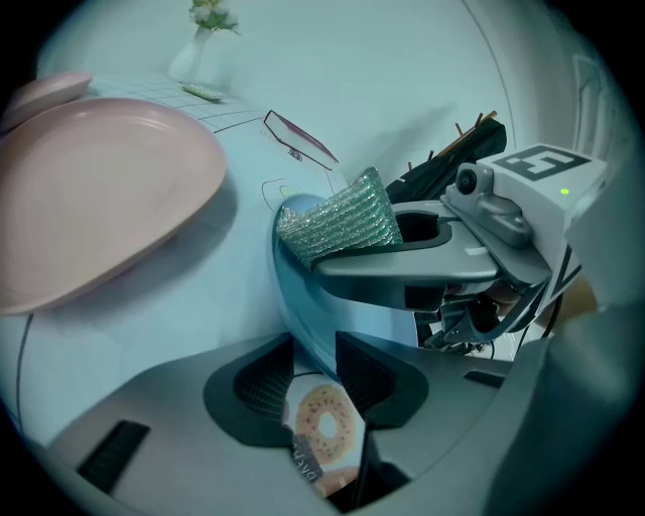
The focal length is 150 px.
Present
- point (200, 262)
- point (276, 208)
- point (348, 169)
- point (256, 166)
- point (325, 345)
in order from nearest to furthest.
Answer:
1. point (200, 262)
2. point (325, 345)
3. point (276, 208)
4. point (256, 166)
5. point (348, 169)

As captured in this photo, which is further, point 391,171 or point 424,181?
point 391,171

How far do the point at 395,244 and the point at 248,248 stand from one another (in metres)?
0.12

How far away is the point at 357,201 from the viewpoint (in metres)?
0.09

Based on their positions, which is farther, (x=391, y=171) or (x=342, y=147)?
(x=391, y=171)

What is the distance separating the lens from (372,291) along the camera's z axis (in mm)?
96

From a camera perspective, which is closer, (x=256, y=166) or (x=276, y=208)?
(x=276, y=208)

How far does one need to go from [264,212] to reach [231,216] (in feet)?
0.14

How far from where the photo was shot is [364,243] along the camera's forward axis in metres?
0.10

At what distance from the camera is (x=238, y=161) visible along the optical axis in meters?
0.18

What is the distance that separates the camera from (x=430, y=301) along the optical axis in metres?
0.08

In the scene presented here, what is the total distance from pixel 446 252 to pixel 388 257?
3.8 cm

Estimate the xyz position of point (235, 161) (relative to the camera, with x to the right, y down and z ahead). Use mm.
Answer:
(-118, -139, 180)

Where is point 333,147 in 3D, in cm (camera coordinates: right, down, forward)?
(8.1, -60.0, 71.4)

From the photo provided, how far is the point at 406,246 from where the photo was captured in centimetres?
9.4

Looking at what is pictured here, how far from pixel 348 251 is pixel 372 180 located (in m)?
0.05

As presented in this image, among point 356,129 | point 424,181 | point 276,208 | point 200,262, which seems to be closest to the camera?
point 200,262

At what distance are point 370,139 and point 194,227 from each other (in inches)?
36.86

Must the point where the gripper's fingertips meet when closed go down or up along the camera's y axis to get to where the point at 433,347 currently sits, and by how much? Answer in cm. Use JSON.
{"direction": "down", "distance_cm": 74.6}

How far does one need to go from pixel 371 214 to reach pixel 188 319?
0.425ft

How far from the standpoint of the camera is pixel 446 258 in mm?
75

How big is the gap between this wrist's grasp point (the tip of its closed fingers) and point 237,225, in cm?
12.0

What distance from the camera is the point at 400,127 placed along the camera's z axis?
618mm

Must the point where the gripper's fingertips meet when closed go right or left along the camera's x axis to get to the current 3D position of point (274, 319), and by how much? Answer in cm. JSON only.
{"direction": "left", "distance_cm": 4.1}

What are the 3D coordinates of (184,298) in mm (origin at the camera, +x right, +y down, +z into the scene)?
(-81, 25, 74)

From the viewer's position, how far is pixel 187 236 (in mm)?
93

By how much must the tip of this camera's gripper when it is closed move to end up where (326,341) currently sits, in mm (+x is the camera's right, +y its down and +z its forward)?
(-1, 17, 11)
